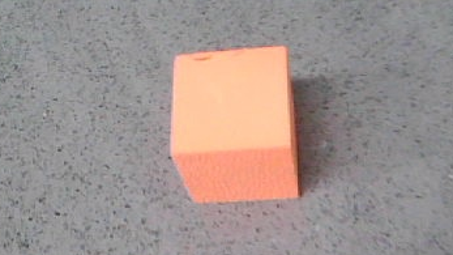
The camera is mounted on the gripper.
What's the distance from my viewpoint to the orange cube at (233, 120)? 12.4 inches
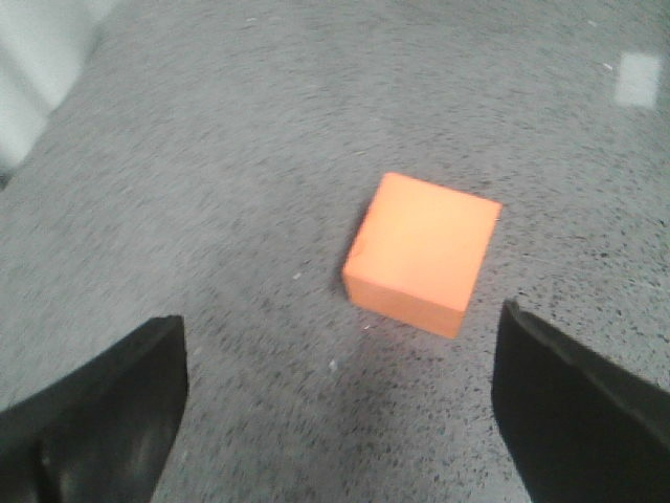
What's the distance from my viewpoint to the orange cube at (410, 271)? 9.8 inches
